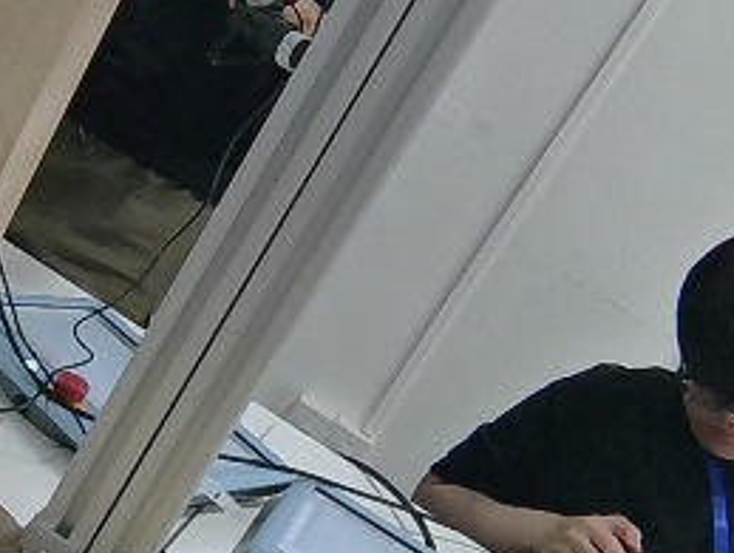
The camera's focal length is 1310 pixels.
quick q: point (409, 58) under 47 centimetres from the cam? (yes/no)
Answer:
No.
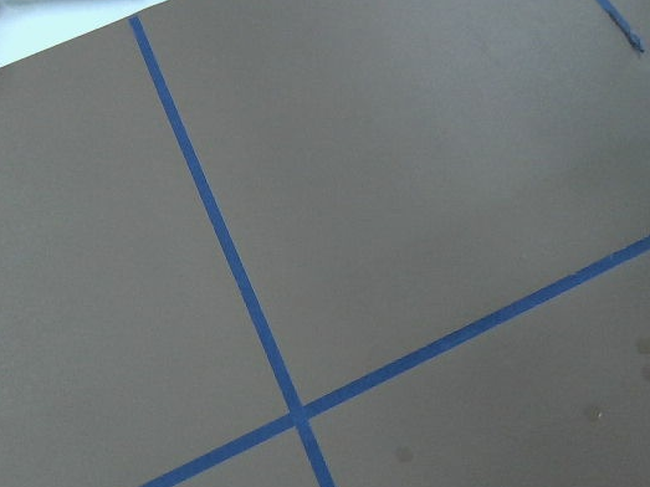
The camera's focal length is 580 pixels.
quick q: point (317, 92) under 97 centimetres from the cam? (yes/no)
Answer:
Yes.
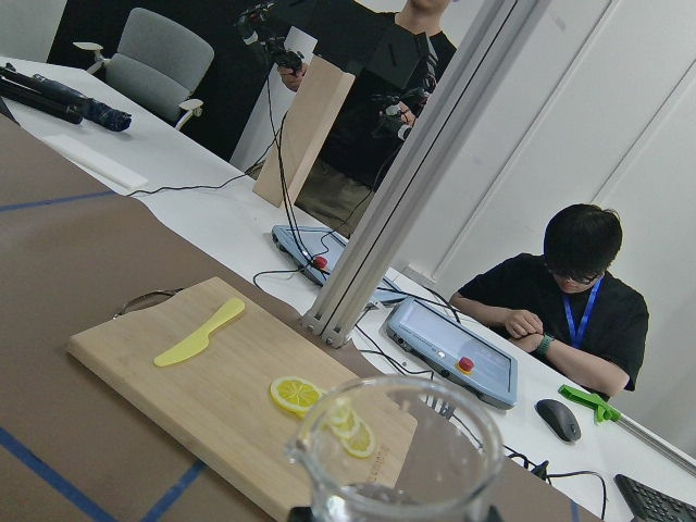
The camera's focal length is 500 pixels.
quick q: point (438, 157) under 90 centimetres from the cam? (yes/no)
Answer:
Yes.
